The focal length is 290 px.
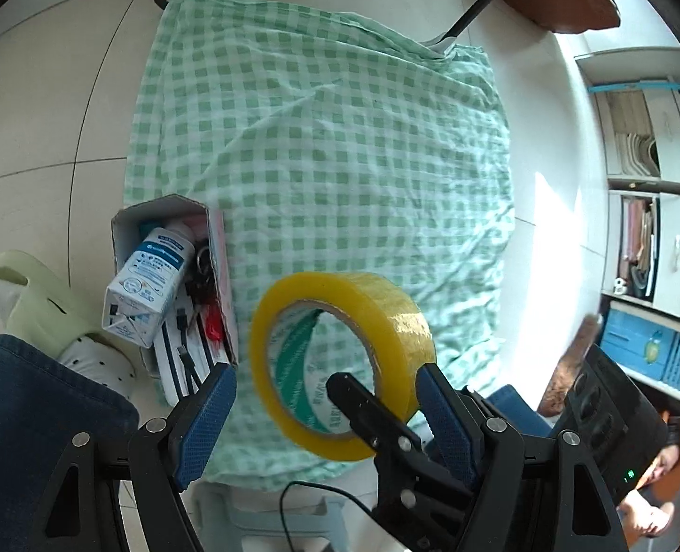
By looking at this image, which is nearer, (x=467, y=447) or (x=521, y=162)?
(x=467, y=447)

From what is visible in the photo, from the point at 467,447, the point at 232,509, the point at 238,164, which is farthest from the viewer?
the point at 232,509

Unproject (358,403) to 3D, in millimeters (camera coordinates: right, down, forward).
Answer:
(11, 71, 152)

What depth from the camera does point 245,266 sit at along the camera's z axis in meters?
0.319

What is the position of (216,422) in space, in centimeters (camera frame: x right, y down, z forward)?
(-4.3, 5.1, 8.6)

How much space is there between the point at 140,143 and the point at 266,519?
1.999 ft

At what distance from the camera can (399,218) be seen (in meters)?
0.385

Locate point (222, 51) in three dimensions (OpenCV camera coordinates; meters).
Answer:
(-0.144, -0.290, 0.265)

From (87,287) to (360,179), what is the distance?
37.4cm

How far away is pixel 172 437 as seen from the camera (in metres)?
0.063

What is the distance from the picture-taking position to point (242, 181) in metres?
0.306

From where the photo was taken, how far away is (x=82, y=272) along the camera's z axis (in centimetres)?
25.0

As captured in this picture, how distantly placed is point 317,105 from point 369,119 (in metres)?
0.074

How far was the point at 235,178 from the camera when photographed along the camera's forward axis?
302mm

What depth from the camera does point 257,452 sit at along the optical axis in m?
0.342

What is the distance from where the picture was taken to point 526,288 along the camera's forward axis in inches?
20.43

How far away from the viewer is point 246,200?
31.2 centimetres

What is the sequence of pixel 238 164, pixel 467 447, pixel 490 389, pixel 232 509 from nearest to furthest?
pixel 467 447, pixel 238 164, pixel 232 509, pixel 490 389

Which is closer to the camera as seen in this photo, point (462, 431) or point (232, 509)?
point (462, 431)

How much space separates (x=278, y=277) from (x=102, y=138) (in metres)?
0.299

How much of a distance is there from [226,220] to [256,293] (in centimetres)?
9.2

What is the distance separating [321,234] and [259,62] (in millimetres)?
245

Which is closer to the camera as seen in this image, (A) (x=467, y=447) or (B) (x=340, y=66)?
(A) (x=467, y=447)
